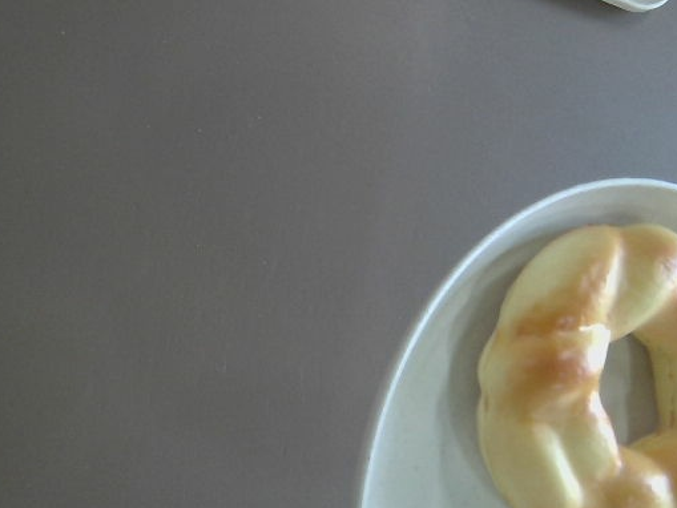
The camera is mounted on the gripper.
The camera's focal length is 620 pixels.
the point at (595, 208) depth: 199 mm
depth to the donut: 203 mm
